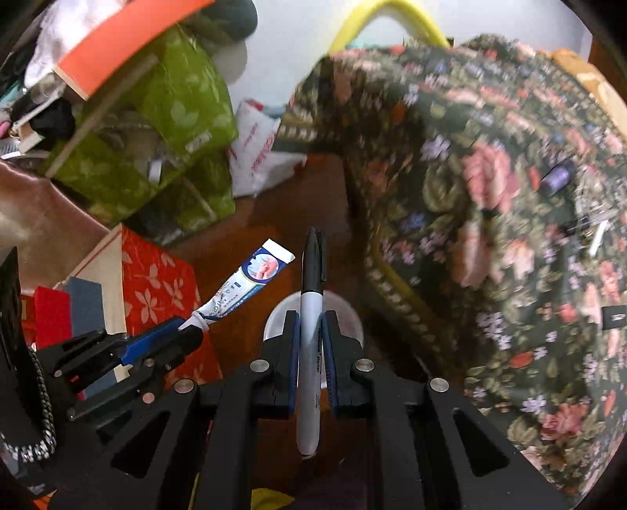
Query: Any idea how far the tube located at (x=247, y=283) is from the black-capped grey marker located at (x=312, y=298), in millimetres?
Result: Close to 63 mm.
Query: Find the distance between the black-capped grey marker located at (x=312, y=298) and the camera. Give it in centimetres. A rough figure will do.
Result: It's 13 cm away.
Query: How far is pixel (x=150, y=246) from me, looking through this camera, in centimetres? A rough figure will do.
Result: Maybe 55 cm.
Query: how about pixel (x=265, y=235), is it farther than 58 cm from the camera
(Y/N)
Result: Y
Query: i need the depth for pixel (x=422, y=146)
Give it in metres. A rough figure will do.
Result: The camera is 0.18 m from pixel (x=422, y=146).
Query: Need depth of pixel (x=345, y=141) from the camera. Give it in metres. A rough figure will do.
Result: It's roughly 0.34 m from the lens.
